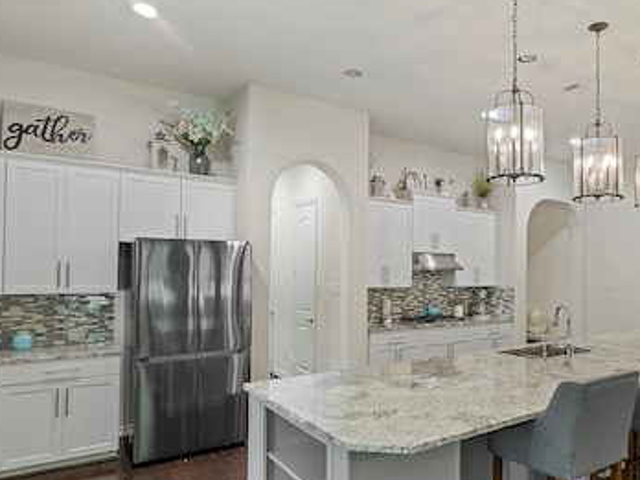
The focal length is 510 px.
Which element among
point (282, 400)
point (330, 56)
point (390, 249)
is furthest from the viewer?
point (390, 249)

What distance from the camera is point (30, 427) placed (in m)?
3.63

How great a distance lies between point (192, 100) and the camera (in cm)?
476

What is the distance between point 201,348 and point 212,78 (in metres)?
2.10

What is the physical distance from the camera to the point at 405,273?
17.8 ft

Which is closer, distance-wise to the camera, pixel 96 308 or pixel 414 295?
pixel 96 308

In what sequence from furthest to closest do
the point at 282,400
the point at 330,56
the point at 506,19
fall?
the point at 330,56
the point at 506,19
the point at 282,400

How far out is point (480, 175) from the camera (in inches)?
251

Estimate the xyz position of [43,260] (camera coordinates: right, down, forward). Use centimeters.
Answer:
(-185, 15, 392)

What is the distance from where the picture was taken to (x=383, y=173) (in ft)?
19.0

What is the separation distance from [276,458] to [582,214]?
5.95 meters

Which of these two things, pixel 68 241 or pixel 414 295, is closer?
pixel 68 241

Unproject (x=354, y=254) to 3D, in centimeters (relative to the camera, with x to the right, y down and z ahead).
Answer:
(35, 14, 480)

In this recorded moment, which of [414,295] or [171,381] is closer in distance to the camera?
[171,381]

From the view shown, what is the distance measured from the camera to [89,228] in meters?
4.06

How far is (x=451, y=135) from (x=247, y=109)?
2.30 meters

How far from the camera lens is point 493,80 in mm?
3874

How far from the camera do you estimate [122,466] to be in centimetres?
379

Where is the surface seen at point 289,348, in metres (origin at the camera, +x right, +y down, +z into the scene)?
(-0.31, 1.29, 6.14)

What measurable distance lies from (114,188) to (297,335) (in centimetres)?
268

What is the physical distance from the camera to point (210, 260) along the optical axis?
13.3ft

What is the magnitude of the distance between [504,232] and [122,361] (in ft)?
14.3

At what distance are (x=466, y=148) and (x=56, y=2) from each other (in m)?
4.25
